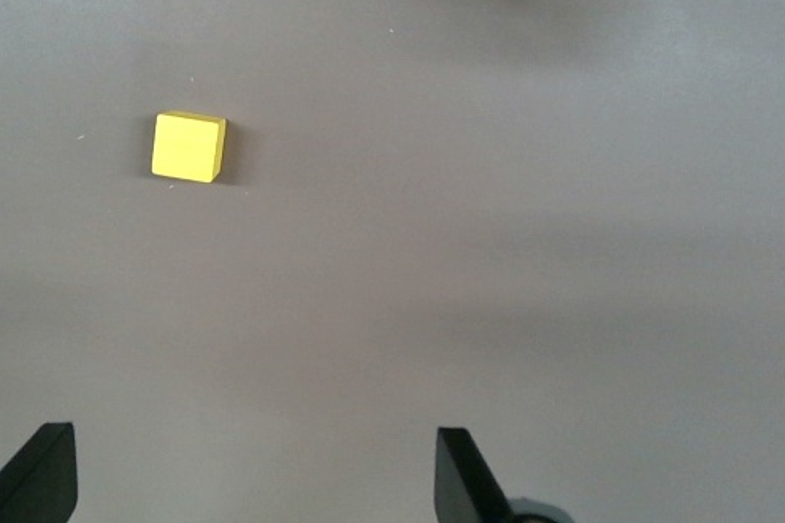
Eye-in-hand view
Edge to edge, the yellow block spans 2.1 inches.
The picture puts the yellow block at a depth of 19.3 inches.
